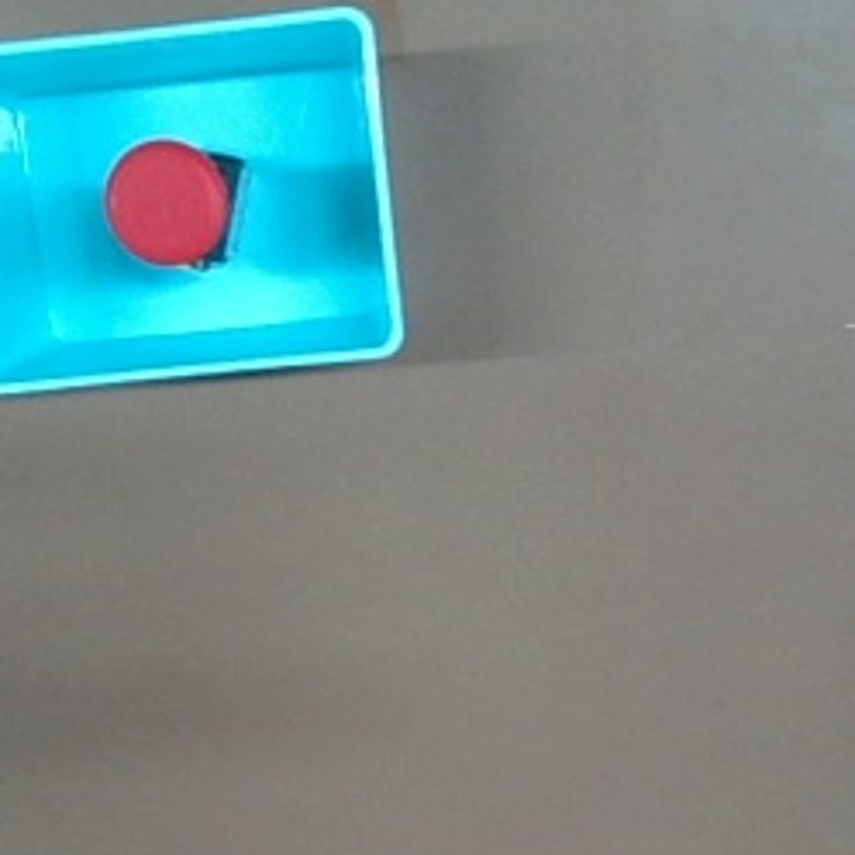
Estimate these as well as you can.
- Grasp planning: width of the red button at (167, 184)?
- Roughly 40 mm.
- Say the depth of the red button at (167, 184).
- Roughly 424 mm.
